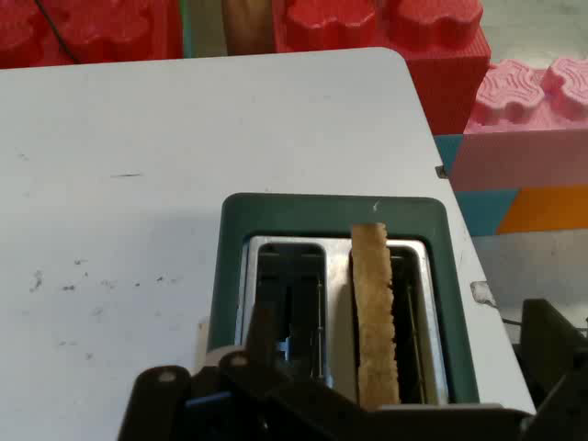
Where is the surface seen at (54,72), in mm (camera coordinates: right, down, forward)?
(-264, -163, 619)

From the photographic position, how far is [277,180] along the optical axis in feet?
1.75

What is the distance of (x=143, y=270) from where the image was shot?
47.2cm

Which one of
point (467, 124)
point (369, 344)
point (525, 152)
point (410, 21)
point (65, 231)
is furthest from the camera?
point (525, 152)

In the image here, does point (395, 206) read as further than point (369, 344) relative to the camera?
Yes

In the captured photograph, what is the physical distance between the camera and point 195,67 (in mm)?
630

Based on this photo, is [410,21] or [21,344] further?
[410,21]

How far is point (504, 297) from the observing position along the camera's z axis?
3.698ft

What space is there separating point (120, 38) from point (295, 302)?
0.54 meters

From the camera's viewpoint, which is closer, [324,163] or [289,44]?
[324,163]

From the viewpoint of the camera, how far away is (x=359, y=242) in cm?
24.3

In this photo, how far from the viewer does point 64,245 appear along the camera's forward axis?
1.594 feet

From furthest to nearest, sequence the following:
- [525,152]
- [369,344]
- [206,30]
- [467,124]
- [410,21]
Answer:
[206,30] → [525,152] → [467,124] → [410,21] → [369,344]

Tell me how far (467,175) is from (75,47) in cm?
68.0

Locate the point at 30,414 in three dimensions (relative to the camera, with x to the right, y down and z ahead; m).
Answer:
(-0.189, 0.140, 0.401)

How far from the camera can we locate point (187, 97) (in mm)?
600

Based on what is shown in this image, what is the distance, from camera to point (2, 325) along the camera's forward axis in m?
0.44

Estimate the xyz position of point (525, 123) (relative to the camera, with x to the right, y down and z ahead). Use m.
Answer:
(0.390, -0.163, 0.945)

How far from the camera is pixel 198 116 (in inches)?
22.97

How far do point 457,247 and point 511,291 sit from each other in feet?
2.36

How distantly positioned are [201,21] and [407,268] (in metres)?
1.07

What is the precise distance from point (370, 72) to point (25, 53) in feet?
1.46

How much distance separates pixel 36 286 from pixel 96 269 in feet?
0.16
